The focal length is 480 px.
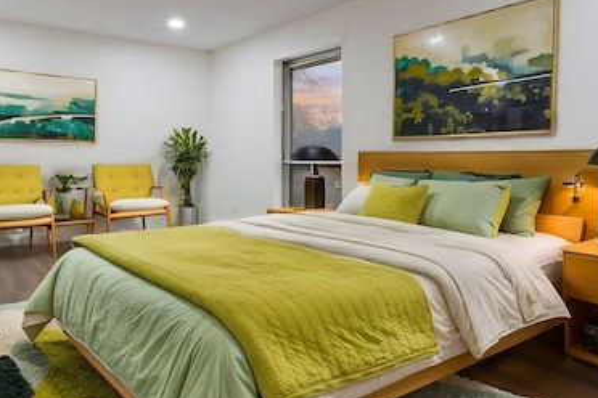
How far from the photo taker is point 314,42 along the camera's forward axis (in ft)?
16.7

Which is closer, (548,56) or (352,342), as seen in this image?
(352,342)

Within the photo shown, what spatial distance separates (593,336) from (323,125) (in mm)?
3213

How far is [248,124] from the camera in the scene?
6094mm

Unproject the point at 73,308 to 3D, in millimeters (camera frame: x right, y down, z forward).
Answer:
(-1121, 541, 2332)

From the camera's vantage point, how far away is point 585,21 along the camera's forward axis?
10.4 feet

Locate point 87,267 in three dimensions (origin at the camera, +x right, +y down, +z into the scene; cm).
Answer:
(-107, 34, 238)

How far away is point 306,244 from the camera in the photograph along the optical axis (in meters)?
2.65

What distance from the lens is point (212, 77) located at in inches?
267

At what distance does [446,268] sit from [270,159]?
3756 mm

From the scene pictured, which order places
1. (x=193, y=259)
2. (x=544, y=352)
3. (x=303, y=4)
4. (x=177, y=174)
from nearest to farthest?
(x=193, y=259)
(x=544, y=352)
(x=303, y=4)
(x=177, y=174)

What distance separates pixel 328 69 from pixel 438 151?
5.72 ft

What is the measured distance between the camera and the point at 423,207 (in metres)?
3.32

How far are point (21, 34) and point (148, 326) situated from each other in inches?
194

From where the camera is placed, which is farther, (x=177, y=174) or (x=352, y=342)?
(x=177, y=174)

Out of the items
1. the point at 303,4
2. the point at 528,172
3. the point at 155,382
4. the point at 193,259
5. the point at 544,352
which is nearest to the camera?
the point at 155,382

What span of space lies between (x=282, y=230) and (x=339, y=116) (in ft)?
7.42

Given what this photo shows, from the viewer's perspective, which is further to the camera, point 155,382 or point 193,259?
point 193,259

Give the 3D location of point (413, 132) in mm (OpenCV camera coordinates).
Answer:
(948, -570, 4166)

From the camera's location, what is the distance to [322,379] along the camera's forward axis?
1.60m

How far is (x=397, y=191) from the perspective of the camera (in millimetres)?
3412

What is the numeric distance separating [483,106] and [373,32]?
1309 mm

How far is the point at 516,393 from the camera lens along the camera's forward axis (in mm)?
2362
